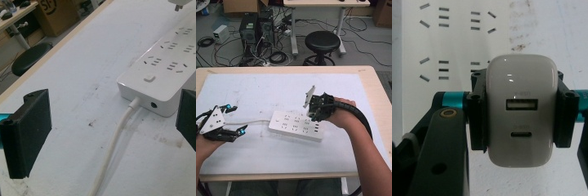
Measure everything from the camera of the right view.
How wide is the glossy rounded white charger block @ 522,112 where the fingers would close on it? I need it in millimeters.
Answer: 31 mm
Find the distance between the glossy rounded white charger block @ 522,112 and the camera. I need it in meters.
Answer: 0.088 m
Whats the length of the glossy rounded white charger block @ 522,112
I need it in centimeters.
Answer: 5.7 cm
